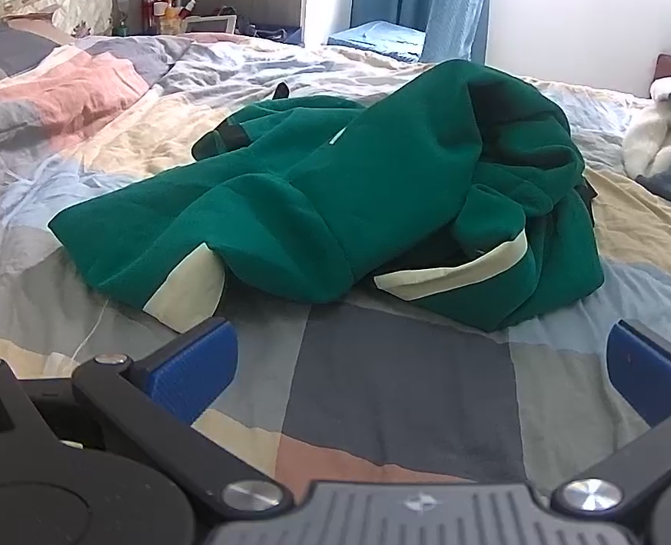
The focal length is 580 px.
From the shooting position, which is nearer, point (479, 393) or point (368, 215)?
point (479, 393)

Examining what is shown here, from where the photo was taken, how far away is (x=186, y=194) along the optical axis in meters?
0.57

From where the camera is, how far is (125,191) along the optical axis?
57.1 cm

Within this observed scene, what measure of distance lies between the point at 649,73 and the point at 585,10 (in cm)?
48.2

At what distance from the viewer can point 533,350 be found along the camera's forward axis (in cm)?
49.8

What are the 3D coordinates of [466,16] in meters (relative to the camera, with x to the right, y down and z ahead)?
(0.445, -0.891, 1.851)

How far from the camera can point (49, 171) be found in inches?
29.06

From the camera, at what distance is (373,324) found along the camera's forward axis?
52.6 centimetres

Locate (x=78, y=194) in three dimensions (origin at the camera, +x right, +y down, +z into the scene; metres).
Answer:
(-0.340, -0.090, 0.703)

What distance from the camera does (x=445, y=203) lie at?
1.799ft

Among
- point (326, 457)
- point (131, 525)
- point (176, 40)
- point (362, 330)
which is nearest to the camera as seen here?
point (131, 525)

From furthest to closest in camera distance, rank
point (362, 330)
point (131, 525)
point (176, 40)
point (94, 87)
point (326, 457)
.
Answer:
point (176, 40), point (94, 87), point (362, 330), point (326, 457), point (131, 525)

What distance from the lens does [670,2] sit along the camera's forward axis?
2.19m

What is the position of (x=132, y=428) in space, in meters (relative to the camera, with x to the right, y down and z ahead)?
(-0.031, 0.024, 0.082)

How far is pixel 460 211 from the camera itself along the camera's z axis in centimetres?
54.6

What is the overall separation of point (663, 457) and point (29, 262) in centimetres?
62.9

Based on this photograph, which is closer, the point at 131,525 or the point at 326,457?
the point at 131,525

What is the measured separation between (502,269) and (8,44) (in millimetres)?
950

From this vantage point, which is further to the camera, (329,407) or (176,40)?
(176,40)

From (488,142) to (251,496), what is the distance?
0.58 m

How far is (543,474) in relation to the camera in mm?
389

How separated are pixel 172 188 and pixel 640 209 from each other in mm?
587

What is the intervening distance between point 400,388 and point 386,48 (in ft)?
5.58
